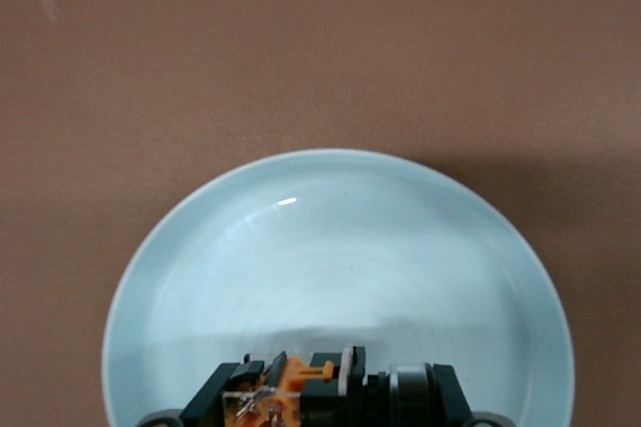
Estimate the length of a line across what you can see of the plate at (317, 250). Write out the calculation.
Actual span ~ 16.9 cm
Edges: (117, 290), (559, 300)
Span in pixels = sqrt((559 - 117)**2 + (300 - 290)**2) = 442 px
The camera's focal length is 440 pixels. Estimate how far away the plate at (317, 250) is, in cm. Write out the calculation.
Depth = focal length * actual span / span in pixels = 440 * 16.9 / 442 = 16.8 cm
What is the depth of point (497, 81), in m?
0.173
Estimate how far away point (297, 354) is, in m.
0.183
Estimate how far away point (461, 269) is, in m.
0.175
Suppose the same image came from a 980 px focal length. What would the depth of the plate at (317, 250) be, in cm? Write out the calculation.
Depth = focal length * actual span / span in pixels = 980 * 16.9 / 442 = 37.5 cm
